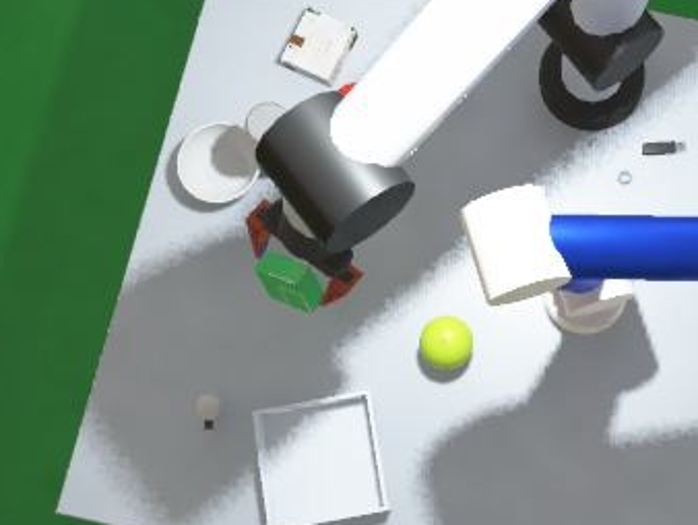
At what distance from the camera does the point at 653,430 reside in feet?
4.262

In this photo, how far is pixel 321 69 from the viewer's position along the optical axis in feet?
4.677

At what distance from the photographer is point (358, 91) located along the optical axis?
99.0 cm

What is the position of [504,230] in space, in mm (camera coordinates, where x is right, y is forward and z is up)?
(132, 954, 27)

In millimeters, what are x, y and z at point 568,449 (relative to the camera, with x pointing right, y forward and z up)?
(259, 1312, -223)

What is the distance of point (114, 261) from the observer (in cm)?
246.1

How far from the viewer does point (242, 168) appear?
1.444 metres

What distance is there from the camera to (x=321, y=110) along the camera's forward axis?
101.0 cm

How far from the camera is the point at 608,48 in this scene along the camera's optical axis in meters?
1.170

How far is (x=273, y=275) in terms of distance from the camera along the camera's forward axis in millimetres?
1284
